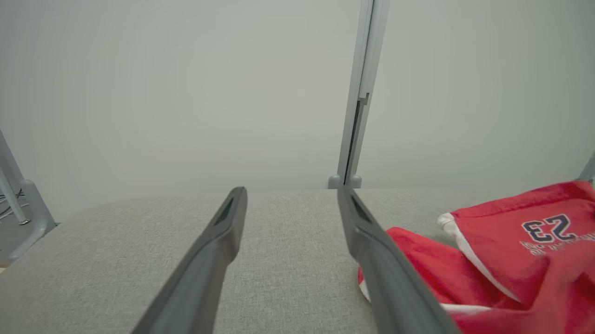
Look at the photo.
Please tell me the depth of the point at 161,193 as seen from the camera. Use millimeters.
Its depth is about 722 mm.
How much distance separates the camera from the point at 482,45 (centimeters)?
I'd estimate 61.4 cm.
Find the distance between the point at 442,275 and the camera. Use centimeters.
22.4 cm from the camera.
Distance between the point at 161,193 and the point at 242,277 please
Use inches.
About 24.3 in, straight-line.
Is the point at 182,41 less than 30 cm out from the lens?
Nope.
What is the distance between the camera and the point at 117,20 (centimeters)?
Roughly 50.8 cm from the viewpoint.
